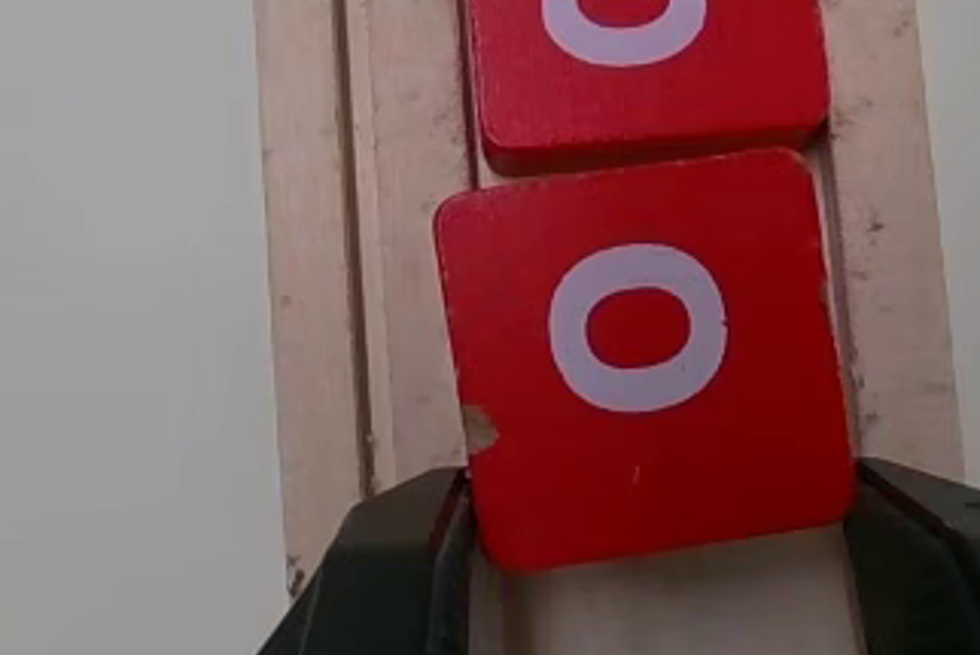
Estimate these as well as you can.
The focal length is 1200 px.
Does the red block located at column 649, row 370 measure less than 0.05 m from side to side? yes
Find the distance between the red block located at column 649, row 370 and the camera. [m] 0.093 m
